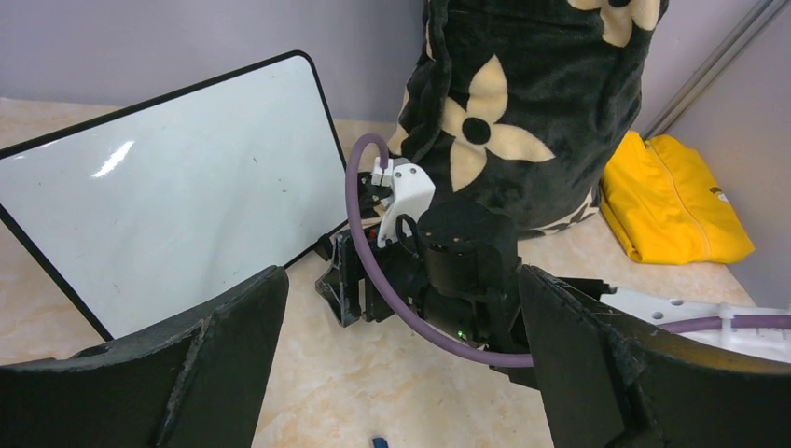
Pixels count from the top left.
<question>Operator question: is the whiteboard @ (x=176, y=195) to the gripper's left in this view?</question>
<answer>yes</answer>
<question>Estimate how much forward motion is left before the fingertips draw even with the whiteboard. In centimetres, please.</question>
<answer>The along-axis distance from the fingertips to the whiteboard works out to 16.9 centimeters.</answer>
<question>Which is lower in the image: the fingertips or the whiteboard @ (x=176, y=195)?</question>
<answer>In the image, the fingertips appear lower than the whiteboard @ (x=176, y=195).</answer>
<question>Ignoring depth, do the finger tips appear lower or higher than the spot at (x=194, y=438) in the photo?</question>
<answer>The finger tips are higher in the photo.</answer>
